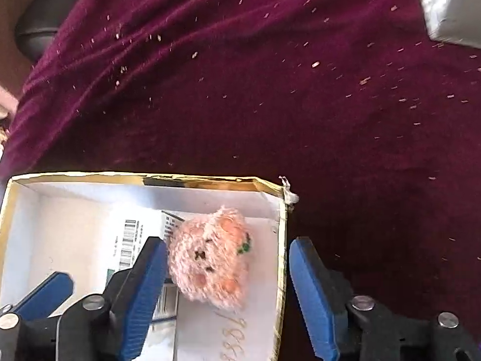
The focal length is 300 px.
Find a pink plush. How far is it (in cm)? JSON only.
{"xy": [207, 249], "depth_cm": 16.0}
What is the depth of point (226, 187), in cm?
16.4
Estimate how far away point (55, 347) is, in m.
0.061
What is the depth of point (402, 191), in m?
0.168
